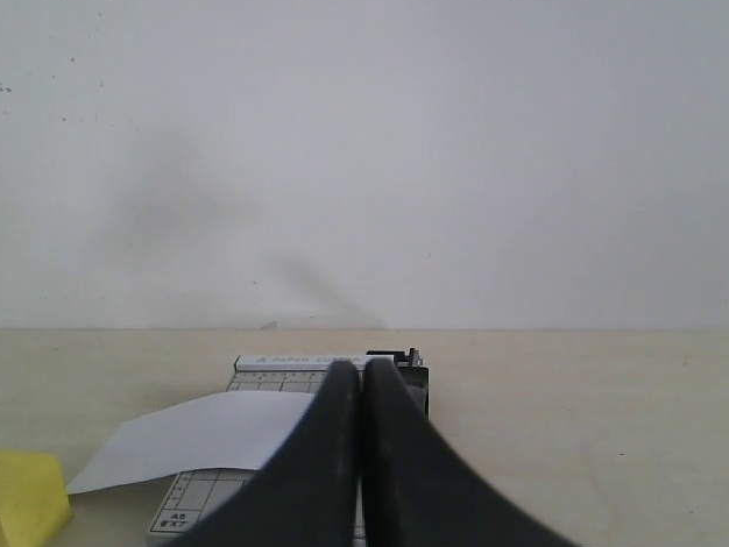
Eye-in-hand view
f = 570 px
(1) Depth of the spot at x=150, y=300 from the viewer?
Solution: Close to 76.4cm.
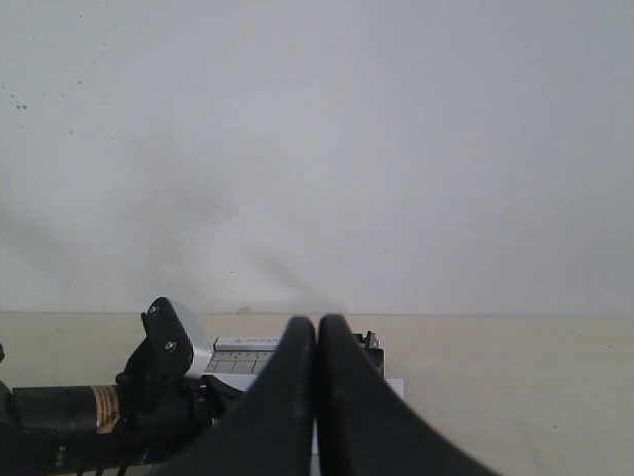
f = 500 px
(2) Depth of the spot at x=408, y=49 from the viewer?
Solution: Close to 60.7cm.
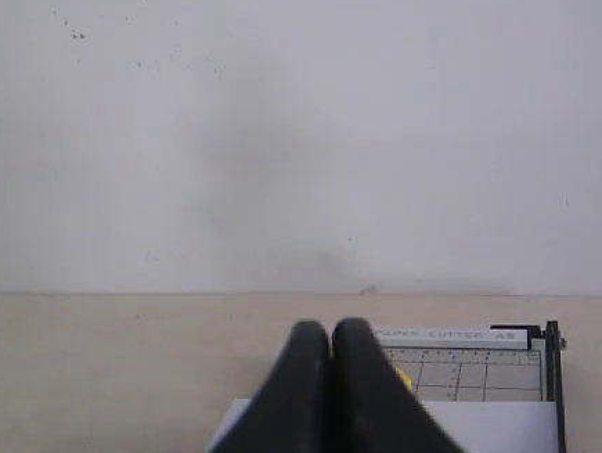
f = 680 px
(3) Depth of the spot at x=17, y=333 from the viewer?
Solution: Close to 82.6cm.
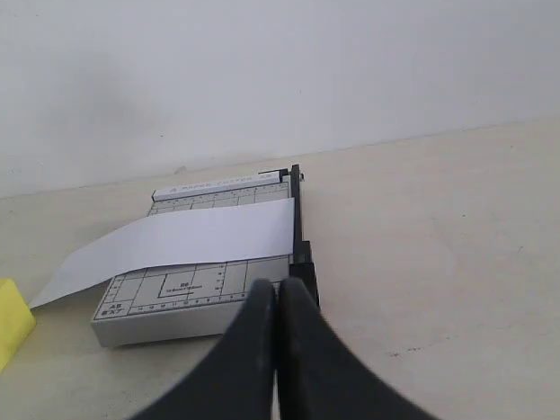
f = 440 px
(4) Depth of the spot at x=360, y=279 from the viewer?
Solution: Close to 42.8cm.
